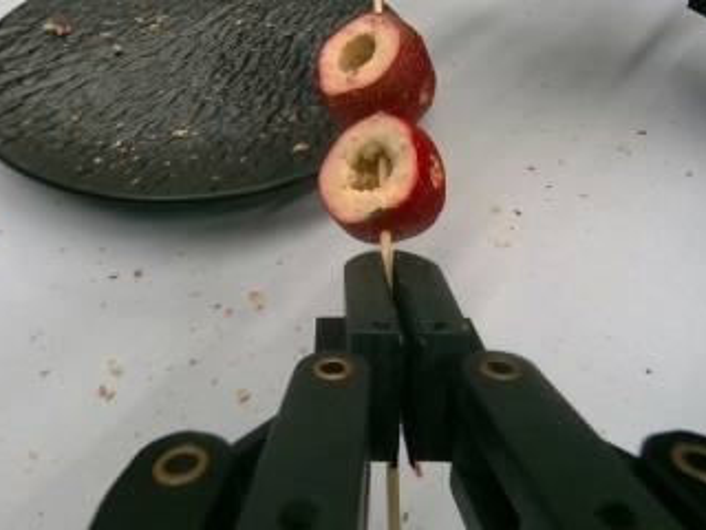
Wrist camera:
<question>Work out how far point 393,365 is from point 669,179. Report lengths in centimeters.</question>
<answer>21.3 cm.</answer>
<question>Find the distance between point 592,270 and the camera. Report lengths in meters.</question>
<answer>0.191 m.</answer>
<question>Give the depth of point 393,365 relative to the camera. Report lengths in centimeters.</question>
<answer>7.8 cm.</answer>
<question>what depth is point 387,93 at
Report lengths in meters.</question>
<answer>0.098 m.</answer>
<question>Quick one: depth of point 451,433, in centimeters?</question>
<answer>7.6 cm.</answer>
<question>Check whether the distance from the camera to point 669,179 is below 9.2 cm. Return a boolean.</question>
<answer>False</answer>
